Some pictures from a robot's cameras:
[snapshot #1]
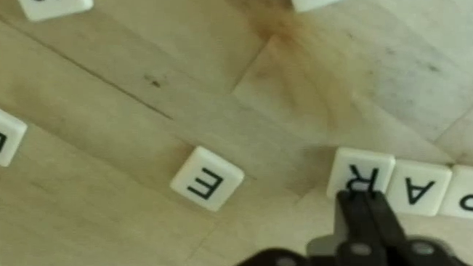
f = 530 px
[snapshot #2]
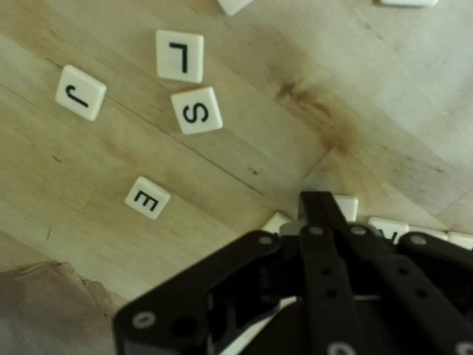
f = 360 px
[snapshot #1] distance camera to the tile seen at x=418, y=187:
7 in
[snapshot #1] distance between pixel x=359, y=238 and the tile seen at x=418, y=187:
2 in
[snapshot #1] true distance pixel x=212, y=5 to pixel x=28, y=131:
3 in
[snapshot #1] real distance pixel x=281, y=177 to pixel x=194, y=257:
2 in
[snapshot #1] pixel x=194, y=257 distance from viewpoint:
8 in
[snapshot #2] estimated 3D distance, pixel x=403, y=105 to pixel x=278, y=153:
2 in
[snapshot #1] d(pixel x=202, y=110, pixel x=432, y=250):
3 in
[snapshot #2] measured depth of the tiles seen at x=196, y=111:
6 in
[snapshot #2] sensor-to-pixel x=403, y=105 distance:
6 in
